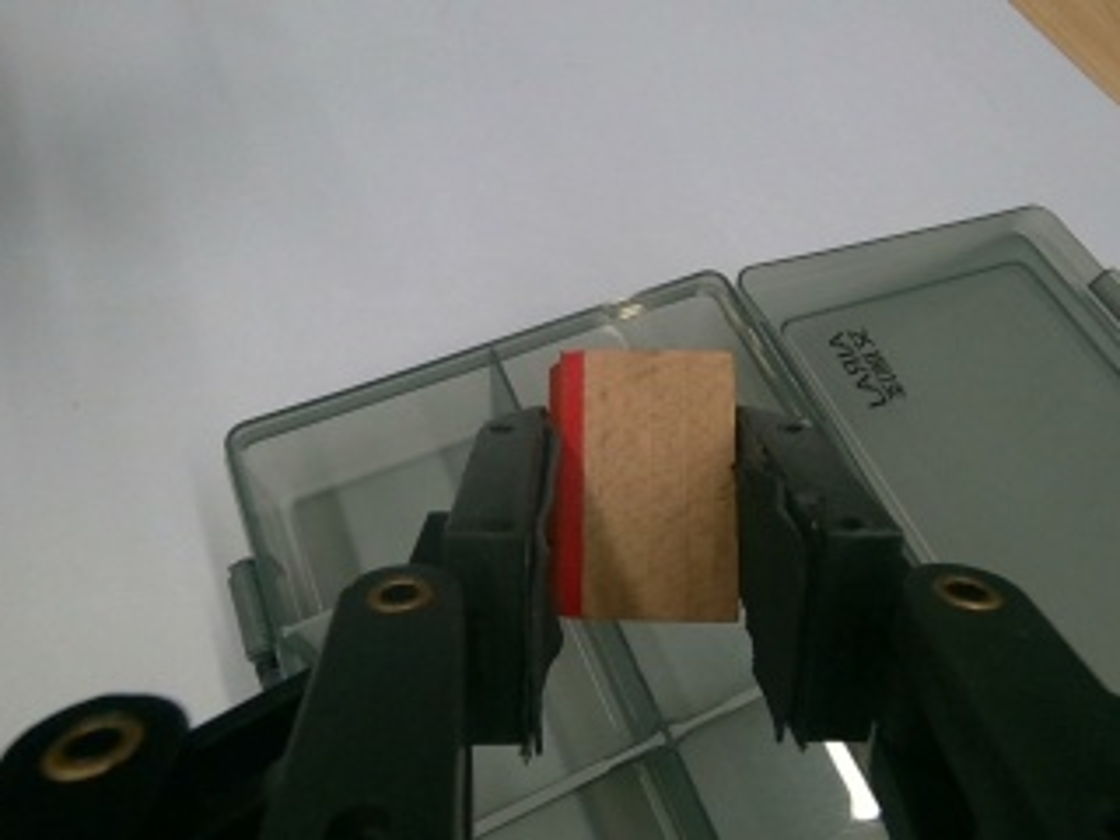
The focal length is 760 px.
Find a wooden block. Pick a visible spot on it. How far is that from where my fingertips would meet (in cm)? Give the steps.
Where the fingertips would meet: at (636, 464), depth ≈ 11.2 cm
Wooden block: at (642, 404), depth ≈ 8.4 cm
Ahead = object depth − fingertip depth = 8.4 − 11.2 = -2.8 cm
Right of the fingertips ≈ -0.2 cm
Down from the fingertips ≈ -0.8 cm
Straight-line distance = √(ahead² + right² + down²) = √((-2.8)² + (-0.2)² + (-0.8)²) = 2.9 cm
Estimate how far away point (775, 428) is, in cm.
8.7
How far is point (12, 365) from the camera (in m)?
0.22
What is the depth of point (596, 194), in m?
0.27
